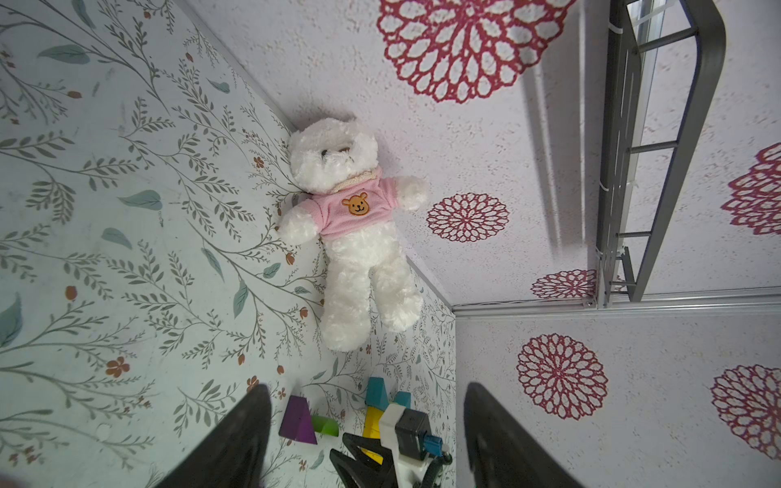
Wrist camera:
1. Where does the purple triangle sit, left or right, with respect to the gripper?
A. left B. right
A.
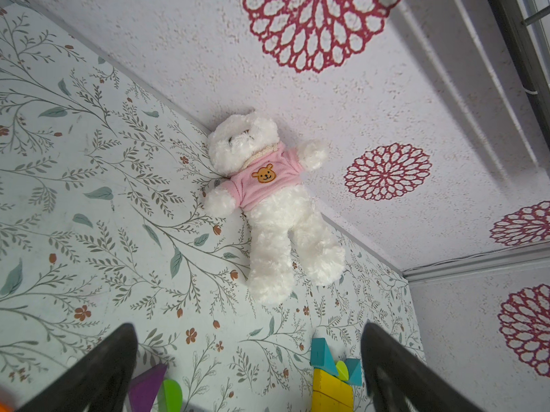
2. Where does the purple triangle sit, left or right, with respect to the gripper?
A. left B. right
A.
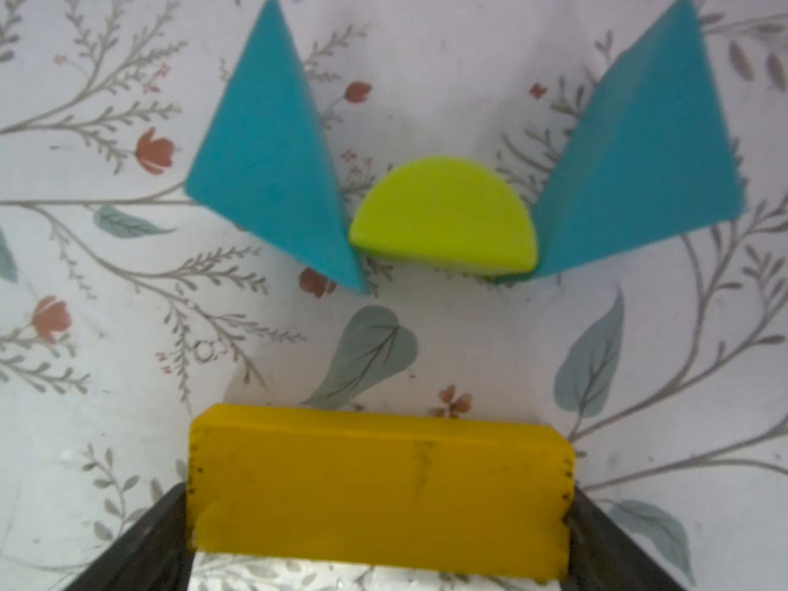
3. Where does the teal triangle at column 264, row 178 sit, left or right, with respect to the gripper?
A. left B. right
A.
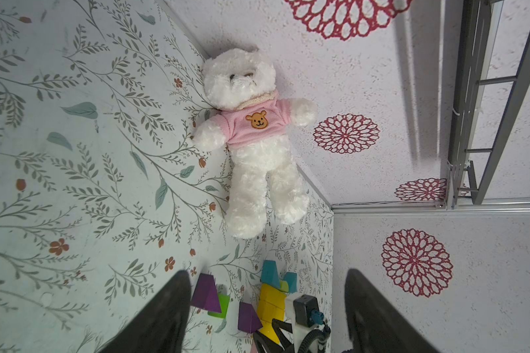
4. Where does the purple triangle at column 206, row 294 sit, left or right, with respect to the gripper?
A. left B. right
A.
